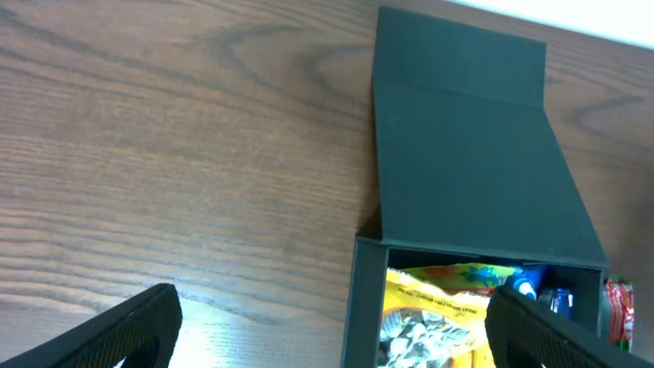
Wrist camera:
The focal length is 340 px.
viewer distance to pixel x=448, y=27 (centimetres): 36.1
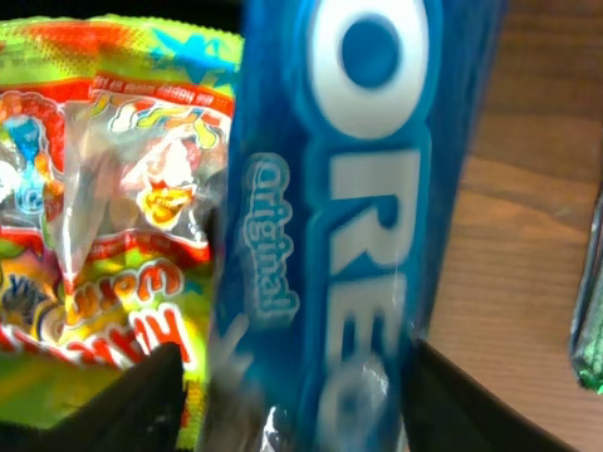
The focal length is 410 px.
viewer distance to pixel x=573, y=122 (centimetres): 17.2
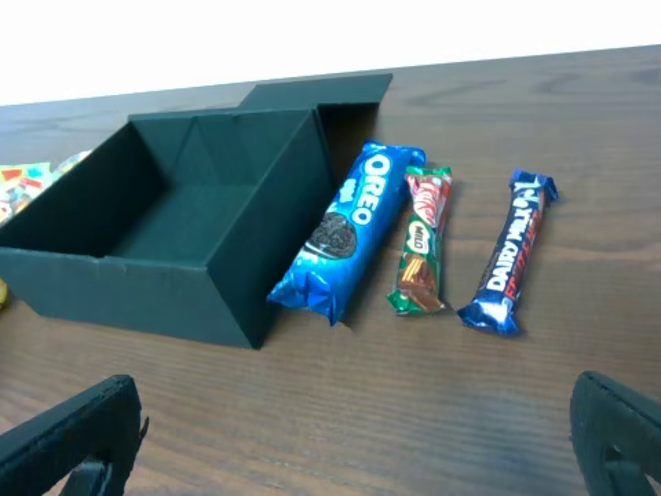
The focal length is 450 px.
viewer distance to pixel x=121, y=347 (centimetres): 32.6
